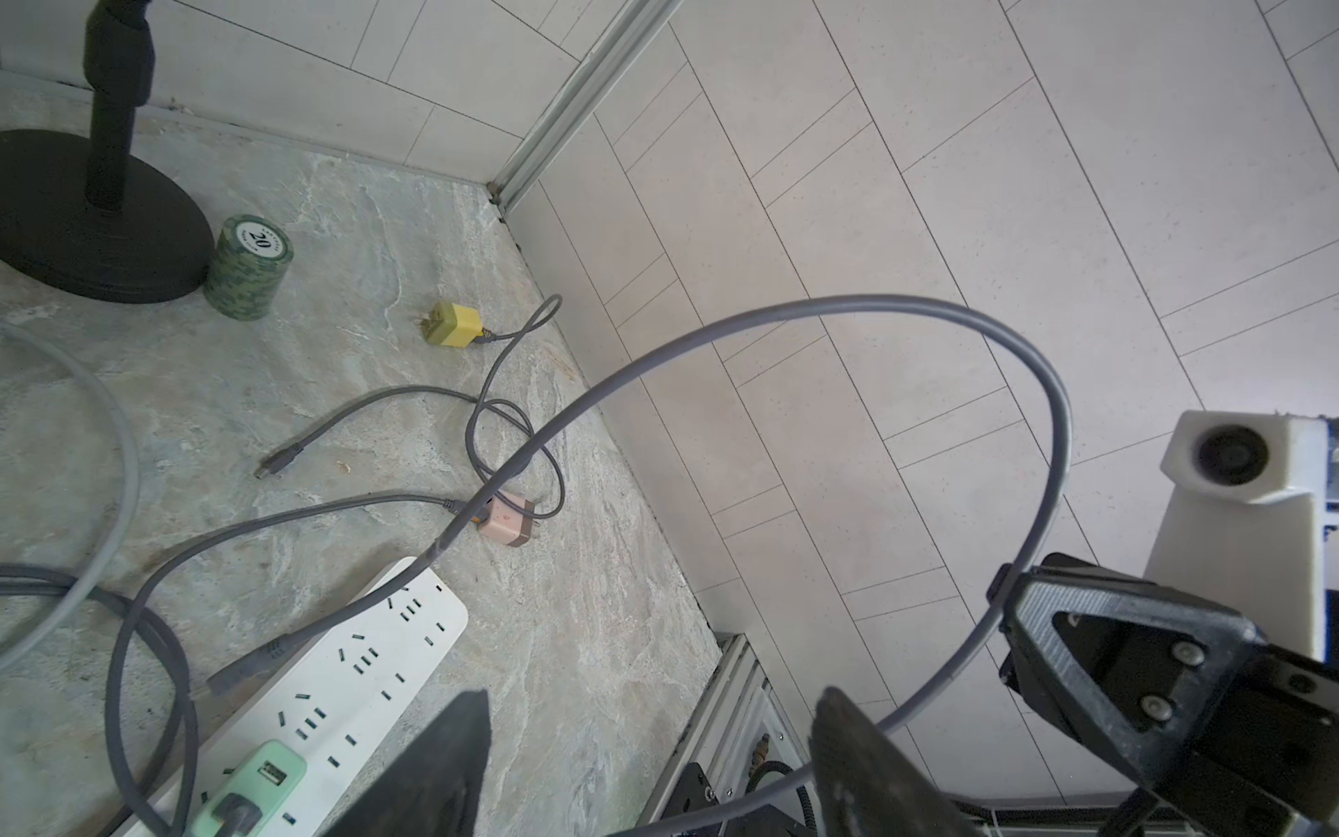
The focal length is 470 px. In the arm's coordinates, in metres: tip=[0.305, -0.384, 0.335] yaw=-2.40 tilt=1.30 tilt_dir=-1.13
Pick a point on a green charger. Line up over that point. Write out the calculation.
Green charger: pixel (262, 780)
Spot straight below the gripper: (251, 798)
Error right in the picture ~ 0.001 m
Error up in the picture ~ 0.007 m
Picture right, in the arm's axes = (cos(yaw), sin(yaw)) = (cos(-2.40), sin(-2.40)) = (-0.737, -0.675)
Picture up, in the arm's axes = (-sin(yaw), cos(yaw)) = (0.675, -0.737)
Move = error right * picture right + error up * picture up = 0.001 * (-0.737, -0.675) + 0.007 * (0.675, -0.737) = (0.004, -0.006) m
Goal = tip + move = (0.305, -0.384) + (0.004, -0.006) = (0.309, -0.390) m
Length of the move = sqrt(0.004**2 + (-0.006)**2) = 0.007 m
Lined up before the move (within 0.02 m)? 0.007 < 0.02, so yes
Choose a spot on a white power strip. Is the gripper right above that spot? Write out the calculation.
White power strip: pixel (332, 702)
Spot straight below the gripper: (251, 798)
Error right in the picture ~ 0.022 m
Error up in the picture ~ 0.046 m
Picture right, in the arm's axes = (cos(yaw), sin(yaw)) = (cos(-2.40), sin(-2.40)) = (-0.737, -0.675)
Picture up, in the arm's axes = (-sin(yaw), cos(yaw)) = (0.675, -0.737)
Move = error right * picture right + error up * picture up = 0.022 * (-0.737, -0.675) + 0.046 * (0.675, -0.737) = (0.015, -0.049) m
Goal = tip + move = (0.305, -0.384) + (0.015, -0.049) = (0.320, -0.433) m
Length of the move = sqrt(0.015**2 + (-0.049)**2) = 0.051 m
Lined up (within 0.02 m)? 0.051 >= 0.02, so no
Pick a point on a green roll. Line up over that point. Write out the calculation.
Green roll: pixel (253, 254)
Spot straight below the gripper: (251, 798)
Error right in the picture ~ -0.139 m
Error up in the picture ~ 0.272 m
Picture right, in the arm's axes = (cos(yaw), sin(yaw)) = (cos(-2.40), sin(-2.40)) = (-0.737, -0.675)
Picture up, in the arm's axes = (-sin(yaw), cos(yaw)) = (0.675, -0.737)
Move = error right * picture right + error up * picture up = -0.139 * (-0.737, -0.675) + 0.272 * (0.675, -0.737) = (0.286, -0.107) m
Goal = tip + move = (0.305, -0.384) + (0.286, -0.107) = (0.591, -0.491) m
Length of the move = sqrt(0.286**2 + (-0.107)**2) = 0.305 m
Lined up before the move (within 0.02 m)? 0.305 >= 0.02, so no
